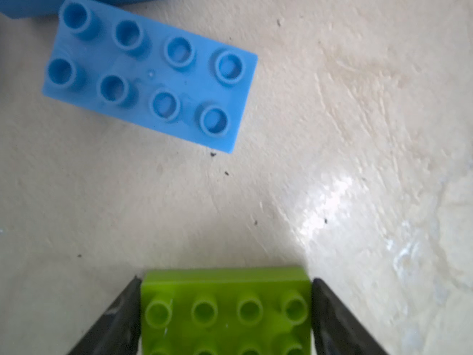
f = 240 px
Would it be false to say the blue lego at (130, 68) is to the right of the lime green studded plastic brick at (219, 317) from the camera's view? Yes
Splitting the image down the middle and listing items per half, on which half's list, left or right, does the blue lego at (130, 68) not appear? Right
Which of the blue lego at (130, 68) or the lime green studded plastic brick at (219, 317) survives longer if the picture is cropped downward from its top? The lime green studded plastic brick
